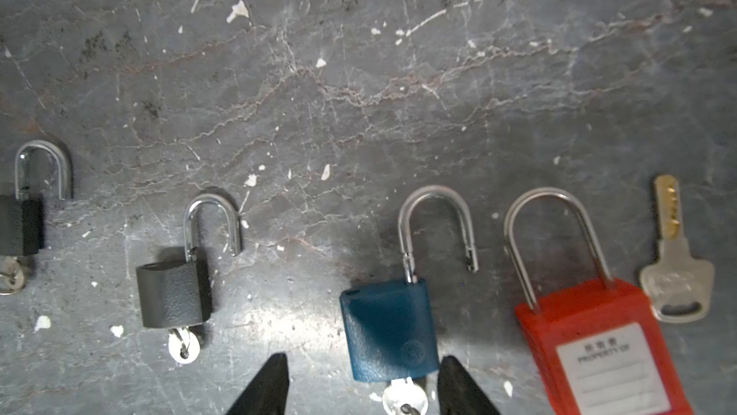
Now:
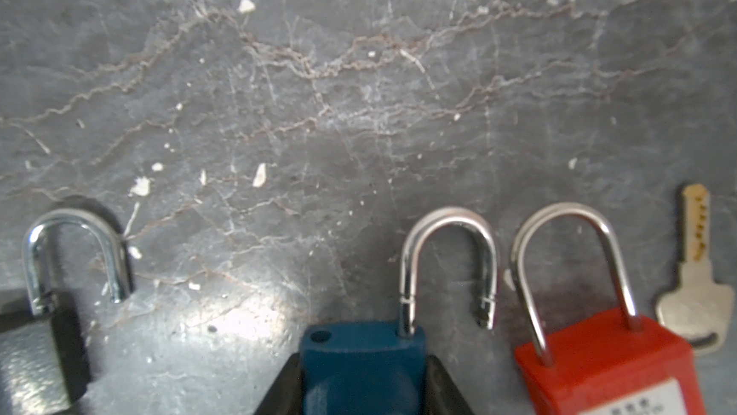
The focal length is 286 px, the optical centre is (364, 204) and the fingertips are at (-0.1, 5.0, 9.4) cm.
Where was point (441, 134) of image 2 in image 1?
[452, 141]
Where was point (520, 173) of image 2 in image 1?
[514, 168]
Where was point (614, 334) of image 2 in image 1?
[593, 292]
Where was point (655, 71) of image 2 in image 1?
[621, 88]
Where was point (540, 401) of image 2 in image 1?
[531, 342]
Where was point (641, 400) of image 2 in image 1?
[610, 339]
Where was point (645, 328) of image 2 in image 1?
[617, 286]
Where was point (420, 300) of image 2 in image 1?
[435, 263]
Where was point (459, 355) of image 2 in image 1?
[470, 310]
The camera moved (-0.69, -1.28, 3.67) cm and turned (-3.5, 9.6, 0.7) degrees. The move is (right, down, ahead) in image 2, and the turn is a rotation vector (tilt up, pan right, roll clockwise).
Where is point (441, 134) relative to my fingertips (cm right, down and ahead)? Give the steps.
Same point in image 1: (452, 141)
Lens distortion: small
Corrected for the turn = (452, 141) rotated by (3.5, -9.6, -0.7) degrees = (402, 124)
Disparity in x = 402 − 441 = -39 px
Pixels from centre = 402 − 364 = 38 px
Depth = (focal length × move right − pixels from centre × move ahead) ÷ disparity = (286 × (-0.69) − 38 × 3.67) ÷ (-39) = (-197.34 − 139.46) ÷ (-39) = -336.8 ÷ (-39) = 8.6 cm
Right of the camera = (x − centre x) × depth ÷ focal length = (441 − 364) × 8.6 ÷ 286 = 2.3 cm
Down from the camera = (y − centre y) × depth ÷ focal length = (134 − 204) × 8.6 ÷ 286 = -2.1 cm
Offset = (right, down, depth) − fingertips = (2.3, -2.1, 8.6) − (-0.1, 5.0, 9.4) = (2.4, -7.1, -0.8) cm
Between the fingers? no
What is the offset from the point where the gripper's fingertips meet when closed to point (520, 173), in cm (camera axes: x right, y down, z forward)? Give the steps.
Same point in image 1: (514, 168)
Lens distortion: small
Corrected for the turn = (514, 168) rotated by (3.5, -9.6, -0.7) degrees = (458, 152)
Disparity in x = 458 − 520 = -62 px
Pixels from centre = 458 − 364 = 94 px
Depth = (focal length × move right − pixels from centre × move ahead) ÷ disparity = (286 × (-0.69) − 94 × 3.67) ÷ (-62) = (-197.34 − 344.98) ÷ (-62) = -542.32 ÷ (-62) = 8.7 cm
Right of the camera = (x − centre x) × depth ÷ focal length = (520 − 364) × 8.7 ÷ 286 = 4.7 cm
Down from the camera = (y − centre y) × depth ÷ focal length = (173 − 204) × 8.7 ÷ 286 = -0.9 cm
Offset = (right, down, depth) − fingertips = (4.7, -0.9, 8.7) − (-0.1, 5.0, 9.4) = (4.8, -5.9, -0.7) cm
Between the fingers? no
